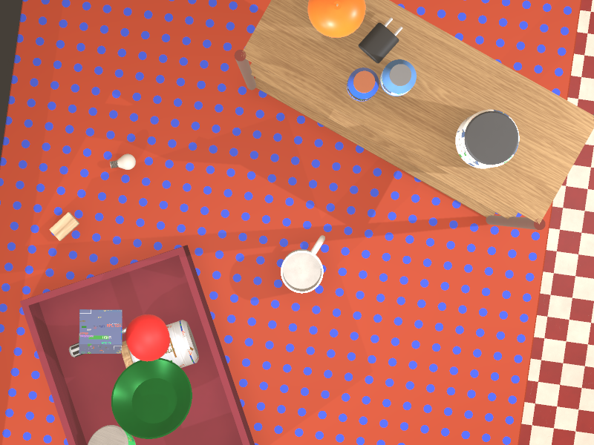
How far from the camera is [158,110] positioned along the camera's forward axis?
122.19 inches

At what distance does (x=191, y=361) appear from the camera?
304.3 cm

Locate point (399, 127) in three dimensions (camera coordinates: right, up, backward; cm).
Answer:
(14.7, 13.8, -247.6)

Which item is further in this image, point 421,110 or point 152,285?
point 152,285

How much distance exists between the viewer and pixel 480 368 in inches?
122.40

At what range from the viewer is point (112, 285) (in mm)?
3104

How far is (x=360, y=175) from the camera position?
3.105m

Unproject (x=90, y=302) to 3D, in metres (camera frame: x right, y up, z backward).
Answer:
(-0.373, -0.146, -3.105)

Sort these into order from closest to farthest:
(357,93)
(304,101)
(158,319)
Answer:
(357,93) → (304,101) → (158,319)

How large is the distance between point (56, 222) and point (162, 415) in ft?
1.316

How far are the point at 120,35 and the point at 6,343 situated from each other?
59.4 cm

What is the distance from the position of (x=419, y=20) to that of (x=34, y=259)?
977 mm

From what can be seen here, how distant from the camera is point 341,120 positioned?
2784 millimetres

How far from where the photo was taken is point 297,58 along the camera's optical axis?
247.5 centimetres

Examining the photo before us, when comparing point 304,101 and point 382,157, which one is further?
point 382,157

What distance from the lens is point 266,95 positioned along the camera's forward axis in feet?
10.181

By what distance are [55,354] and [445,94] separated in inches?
39.03
